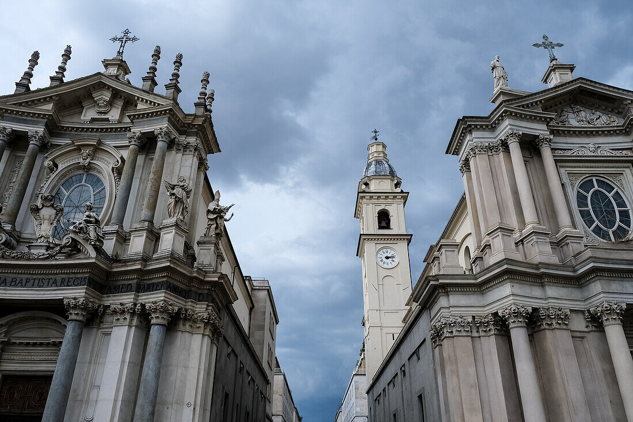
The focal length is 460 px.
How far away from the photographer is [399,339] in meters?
26.8

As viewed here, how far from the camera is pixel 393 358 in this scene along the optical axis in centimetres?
2923

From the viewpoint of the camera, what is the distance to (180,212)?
18.3 meters

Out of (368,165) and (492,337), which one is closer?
(492,337)

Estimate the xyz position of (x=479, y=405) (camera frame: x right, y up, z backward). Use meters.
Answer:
(5.84, -6.95, -16.38)

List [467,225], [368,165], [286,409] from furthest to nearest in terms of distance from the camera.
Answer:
[286,409], [368,165], [467,225]

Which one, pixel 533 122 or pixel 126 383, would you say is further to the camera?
pixel 533 122

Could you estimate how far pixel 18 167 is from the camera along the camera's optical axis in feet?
68.2

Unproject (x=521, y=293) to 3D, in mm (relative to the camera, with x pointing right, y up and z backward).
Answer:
(7614, -3076, -16969)

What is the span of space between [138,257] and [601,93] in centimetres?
2290

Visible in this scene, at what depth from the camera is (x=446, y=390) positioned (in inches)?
680

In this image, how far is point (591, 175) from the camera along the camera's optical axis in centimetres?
2191

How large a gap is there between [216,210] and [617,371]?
52.1ft

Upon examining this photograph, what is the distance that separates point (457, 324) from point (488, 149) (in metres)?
8.71

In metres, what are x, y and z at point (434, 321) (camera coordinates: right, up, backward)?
(4.82, -4.50, -18.64)

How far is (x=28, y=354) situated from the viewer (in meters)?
16.7

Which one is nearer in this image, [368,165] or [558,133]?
[558,133]

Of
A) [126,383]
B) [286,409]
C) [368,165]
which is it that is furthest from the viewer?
[286,409]

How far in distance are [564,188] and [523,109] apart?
13.6 ft

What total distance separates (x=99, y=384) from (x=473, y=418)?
1295 cm

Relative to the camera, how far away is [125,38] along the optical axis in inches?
995

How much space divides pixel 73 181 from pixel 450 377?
60.3 feet

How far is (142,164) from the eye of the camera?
20.7 m
